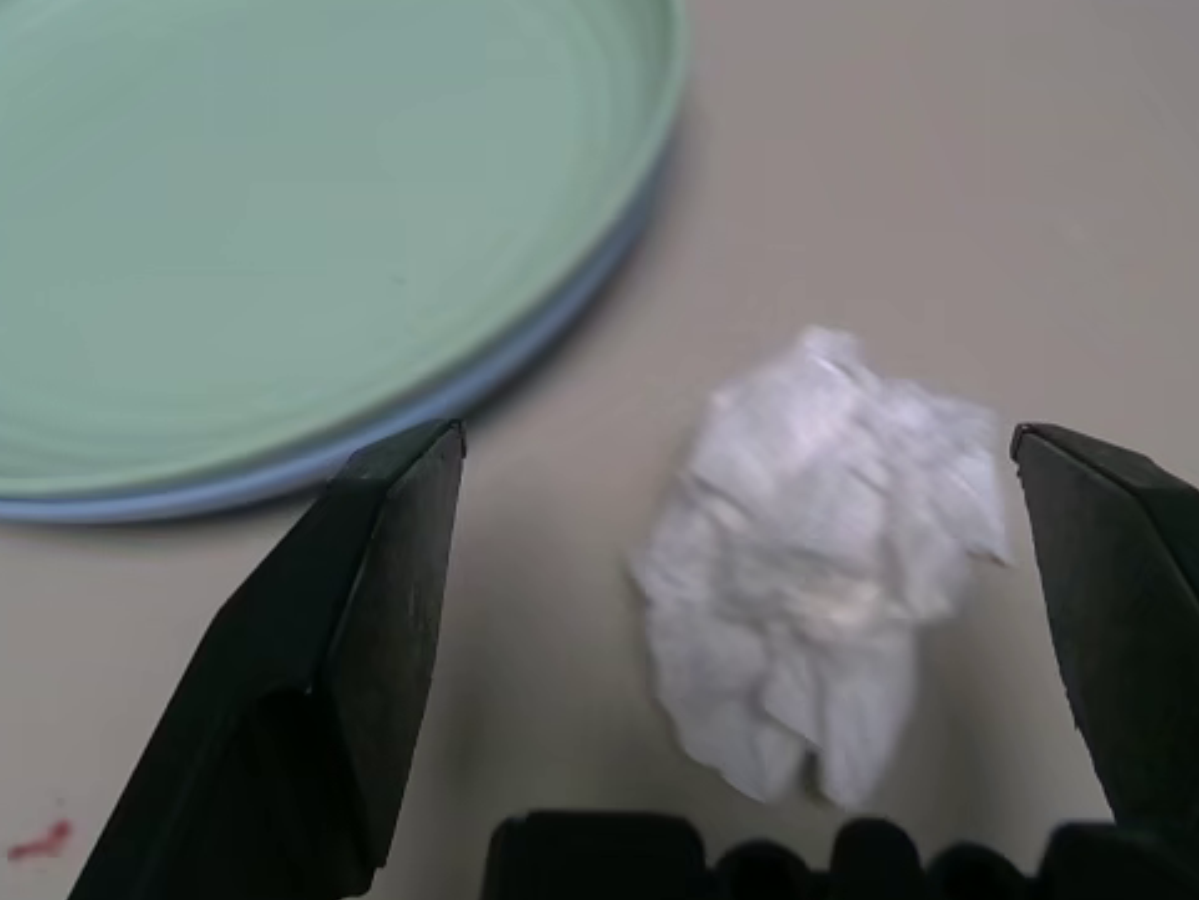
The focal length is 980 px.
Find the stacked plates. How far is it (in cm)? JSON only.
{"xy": [225, 190], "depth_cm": 20.7}
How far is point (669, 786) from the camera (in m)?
0.15
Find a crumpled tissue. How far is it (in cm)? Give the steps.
Location: (833, 574)
Edge pixels: (705, 764), (910, 382)
Size in pixels = √((910 − 705)² + (764 − 382)²) = 434 px
Physical size ≈ 6.8 cm
Depth = focal length × physical size ÷ size in pixels = 980 × 6.8 ÷ 434 = 15.4 cm
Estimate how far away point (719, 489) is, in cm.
15.3
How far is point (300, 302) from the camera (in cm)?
18.7
